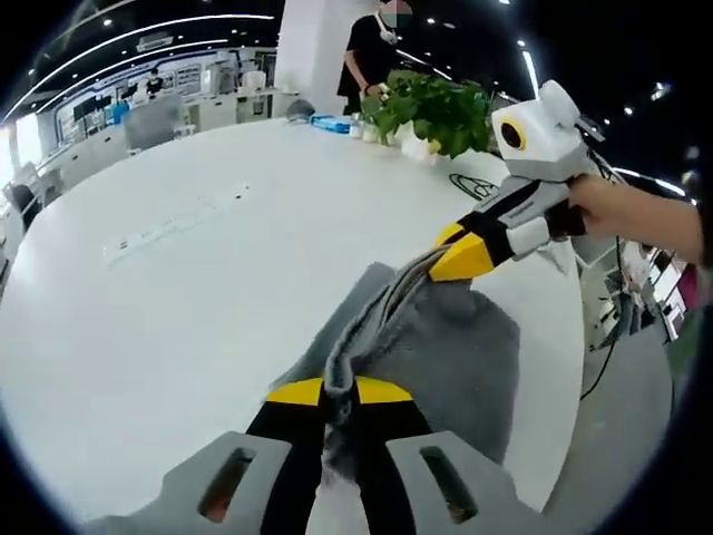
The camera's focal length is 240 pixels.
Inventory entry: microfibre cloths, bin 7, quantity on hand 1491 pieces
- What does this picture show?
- Two yellow-tipped grippers hold a grey cloth over a white table in an office-like room, with a leafy plant and a person further back.
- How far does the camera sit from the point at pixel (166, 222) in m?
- 0.266 m
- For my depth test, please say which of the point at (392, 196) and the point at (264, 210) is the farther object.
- the point at (392, 196)
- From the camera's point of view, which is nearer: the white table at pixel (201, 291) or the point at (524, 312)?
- the white table at pixel (201, 291)
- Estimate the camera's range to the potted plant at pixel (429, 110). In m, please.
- 0.467 m
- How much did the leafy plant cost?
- Can't tell from the photo.
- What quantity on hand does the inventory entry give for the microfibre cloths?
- The entry gives 1491 pieces on hand.
